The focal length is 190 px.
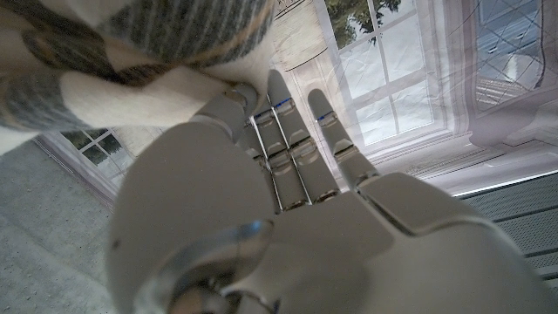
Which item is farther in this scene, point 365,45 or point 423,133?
point 423,133

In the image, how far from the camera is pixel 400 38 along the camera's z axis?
441 mm

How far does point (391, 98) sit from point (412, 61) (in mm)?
83

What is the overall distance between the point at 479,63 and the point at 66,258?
1.356 m

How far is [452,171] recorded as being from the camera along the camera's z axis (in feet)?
1.881

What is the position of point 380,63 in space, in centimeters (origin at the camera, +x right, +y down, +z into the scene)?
(25.5, -21.7, 46.7)

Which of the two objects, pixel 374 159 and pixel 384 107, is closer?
pixel 384 107

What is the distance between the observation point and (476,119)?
0.503m

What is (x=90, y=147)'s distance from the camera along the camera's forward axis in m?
0.681

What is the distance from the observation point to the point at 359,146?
0.575 m

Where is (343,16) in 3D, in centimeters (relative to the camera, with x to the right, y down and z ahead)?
(15.5, -29.9, 43.5)

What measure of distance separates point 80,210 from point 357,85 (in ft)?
3.590

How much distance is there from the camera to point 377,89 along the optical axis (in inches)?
19.50

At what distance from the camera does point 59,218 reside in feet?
2.361

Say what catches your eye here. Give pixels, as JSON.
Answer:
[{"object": "scarf", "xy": [131, 52]}]

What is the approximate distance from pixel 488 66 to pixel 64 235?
1.369 m

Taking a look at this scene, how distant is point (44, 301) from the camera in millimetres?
629

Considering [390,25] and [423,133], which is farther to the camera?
[423,133]
